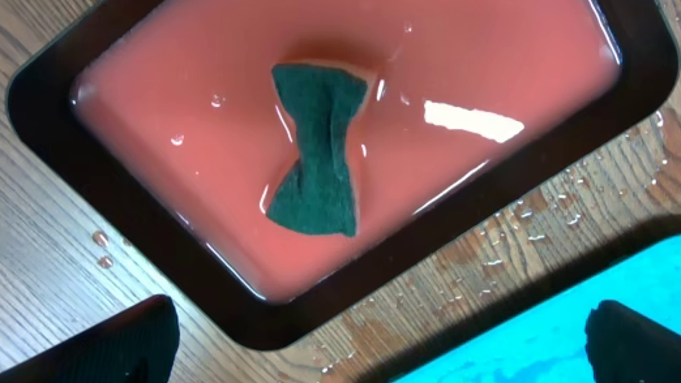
Q1. How far laterally do the gripper fingers have to travel to be aligned with the dark green sponge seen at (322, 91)?
(A) left: 2.8 centimetres (B) right: 2.8 centimetres
A1. (A)

Q2. wrist view, fingers at the dark green sponge, up or down?
(A) down (B) up
A2. (B)

Q3. How far is the dark green sponge beyond where the jaws currently end, along the gripper axis?
(A) 37.6 centimetres (B) 12.7 centimetres (C) 21.9 centimetres
A3. (B)

